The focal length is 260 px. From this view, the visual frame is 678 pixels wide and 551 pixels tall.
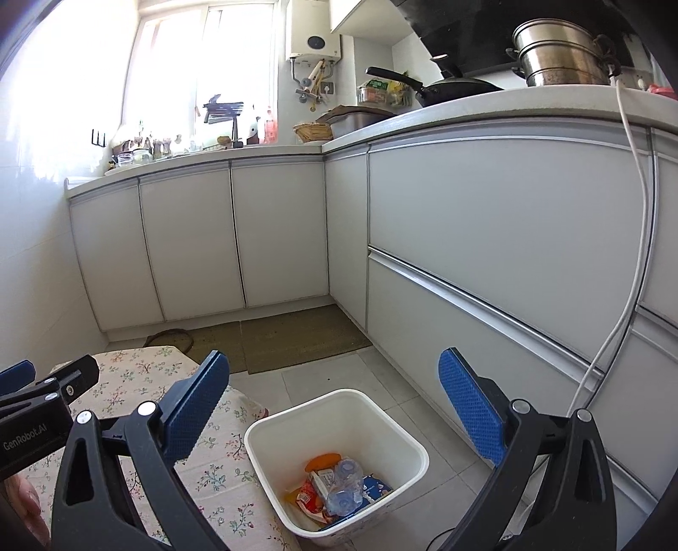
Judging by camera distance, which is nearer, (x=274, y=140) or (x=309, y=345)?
(x=309, y=345)

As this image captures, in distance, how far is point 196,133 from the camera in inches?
49.95

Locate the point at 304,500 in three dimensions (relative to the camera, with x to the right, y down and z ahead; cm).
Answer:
(-5.8, 44.1, 38.2)

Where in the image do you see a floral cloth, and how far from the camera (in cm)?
[140, 373], 43.9 cm

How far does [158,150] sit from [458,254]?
1698 millimetres

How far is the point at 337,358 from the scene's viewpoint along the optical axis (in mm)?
939

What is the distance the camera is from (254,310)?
3.863 feet

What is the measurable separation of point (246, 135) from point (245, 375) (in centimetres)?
125.5

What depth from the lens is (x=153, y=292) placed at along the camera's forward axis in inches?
37.31

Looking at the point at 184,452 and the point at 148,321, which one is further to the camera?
the point at 148,321

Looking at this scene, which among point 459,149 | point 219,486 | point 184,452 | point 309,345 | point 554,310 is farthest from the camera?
point 309,345

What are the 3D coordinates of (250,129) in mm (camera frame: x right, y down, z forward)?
(-481, -869, 1275)

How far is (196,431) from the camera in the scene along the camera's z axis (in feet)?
0.236

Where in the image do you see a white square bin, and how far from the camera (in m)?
[270, 427], 0.377 m

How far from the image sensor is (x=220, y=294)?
42.37 inches

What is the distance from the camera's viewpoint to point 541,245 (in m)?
0.293

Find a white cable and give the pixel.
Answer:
[644, 212]

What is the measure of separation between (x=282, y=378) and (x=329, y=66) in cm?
179.4

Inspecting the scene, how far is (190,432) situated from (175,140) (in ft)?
5.744

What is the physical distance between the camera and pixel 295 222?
1.094m
